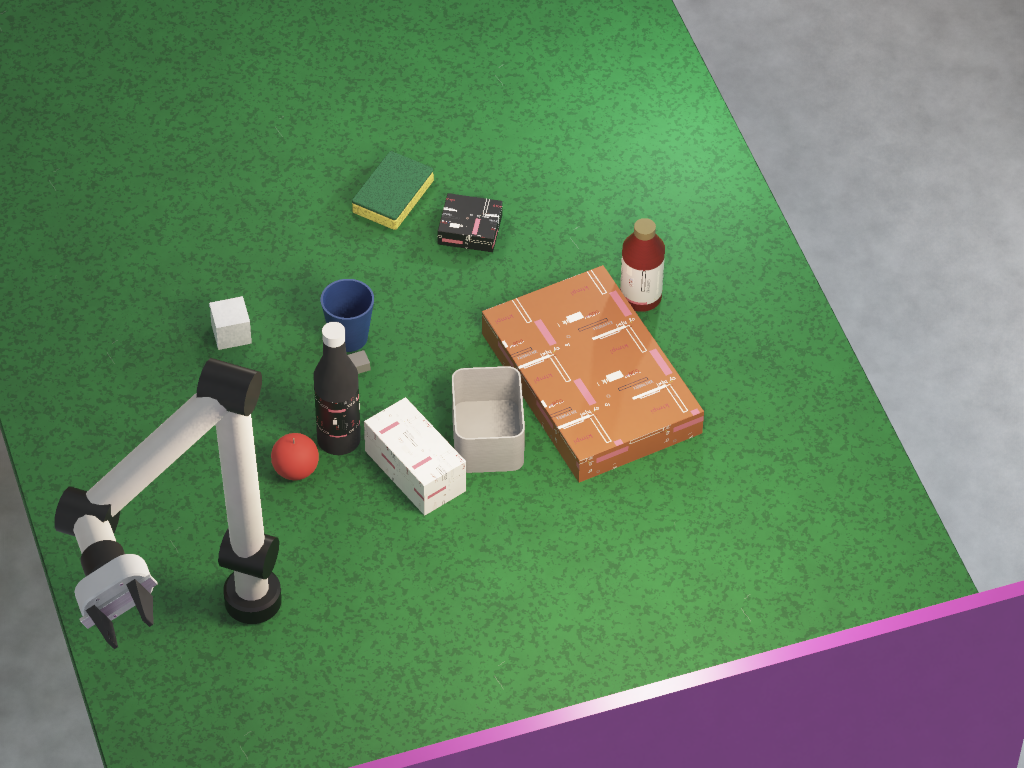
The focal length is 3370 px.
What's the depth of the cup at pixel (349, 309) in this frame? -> About 15.6 ft
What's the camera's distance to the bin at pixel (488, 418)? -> About 15.3 ft
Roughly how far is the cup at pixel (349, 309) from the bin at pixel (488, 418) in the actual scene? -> About 0.9 ft
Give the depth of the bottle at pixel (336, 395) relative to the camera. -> About 14.8 ft
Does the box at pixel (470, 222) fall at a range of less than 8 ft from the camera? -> No
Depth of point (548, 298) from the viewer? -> About 15.6 ft
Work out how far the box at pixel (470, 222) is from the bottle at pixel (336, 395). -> About 1.5 ft
